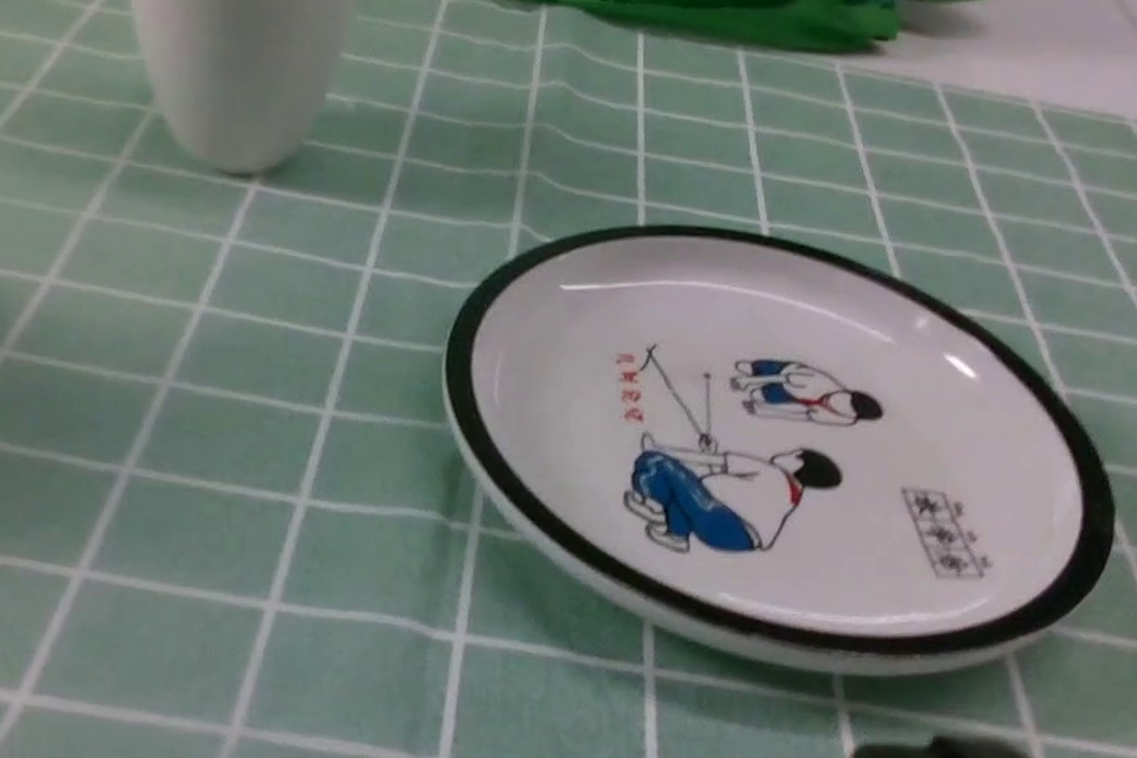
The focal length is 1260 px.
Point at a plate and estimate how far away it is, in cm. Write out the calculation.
Pixel: (767, 442)
Opposite edges: (451, 335), (1103, 568)
Apparent size = √((1103 − 451)² + (568 − 335)²) = 692 px
Actual size ≈ 19.2 cm
Distance = focal length × actual size / apparent size = 1260 × 19.2 / 692 = 35.0 cm
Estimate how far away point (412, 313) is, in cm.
42.0
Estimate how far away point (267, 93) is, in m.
0.434
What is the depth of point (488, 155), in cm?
50.3
